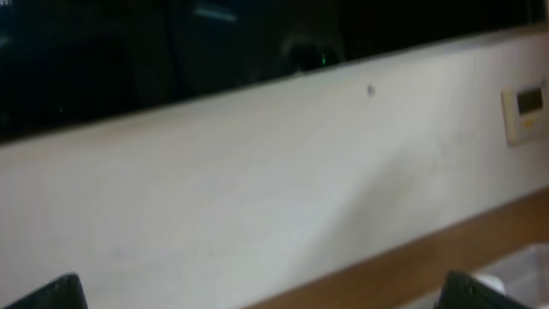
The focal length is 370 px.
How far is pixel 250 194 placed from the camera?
0.671 metres

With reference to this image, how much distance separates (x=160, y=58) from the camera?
0.610 m

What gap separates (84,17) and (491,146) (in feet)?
2.855

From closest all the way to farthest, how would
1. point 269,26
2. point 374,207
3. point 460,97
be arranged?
1. point 269,26
2. point 374,207
3. point 460,97

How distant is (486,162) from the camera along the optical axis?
0.848 m

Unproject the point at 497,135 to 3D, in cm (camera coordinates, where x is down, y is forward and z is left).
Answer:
(-4.4, 85.6, -51.8)

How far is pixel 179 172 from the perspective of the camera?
2.065 feet

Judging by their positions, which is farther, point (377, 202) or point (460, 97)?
point (460, 97)

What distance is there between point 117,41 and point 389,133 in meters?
0.541

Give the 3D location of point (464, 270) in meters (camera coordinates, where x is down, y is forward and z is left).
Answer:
(0.198, 0.622, -0.323)

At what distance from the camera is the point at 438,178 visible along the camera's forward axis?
0.807 metres

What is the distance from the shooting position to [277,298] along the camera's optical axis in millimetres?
680

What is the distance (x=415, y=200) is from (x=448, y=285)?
0.748m

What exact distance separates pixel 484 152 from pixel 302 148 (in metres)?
0.452

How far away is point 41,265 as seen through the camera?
56.5 centimetres

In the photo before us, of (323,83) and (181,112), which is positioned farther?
(323,83)

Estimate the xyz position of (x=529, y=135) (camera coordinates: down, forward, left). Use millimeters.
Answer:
(-46, 884, -610)

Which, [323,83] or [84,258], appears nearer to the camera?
[84,258]

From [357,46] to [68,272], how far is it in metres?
0.659

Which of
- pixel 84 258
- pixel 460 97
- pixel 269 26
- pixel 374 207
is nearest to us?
pixel 84 258

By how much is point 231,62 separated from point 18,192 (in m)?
0.402

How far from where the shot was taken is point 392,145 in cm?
76.5

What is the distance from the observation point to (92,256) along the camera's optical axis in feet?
1.930
